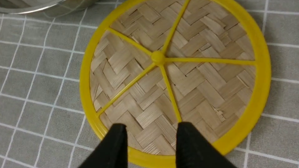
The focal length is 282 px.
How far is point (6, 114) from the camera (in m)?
0.40
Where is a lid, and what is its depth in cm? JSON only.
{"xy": [200, 83], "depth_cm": 30.2}
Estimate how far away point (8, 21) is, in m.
0.46
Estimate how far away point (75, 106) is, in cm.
37.1
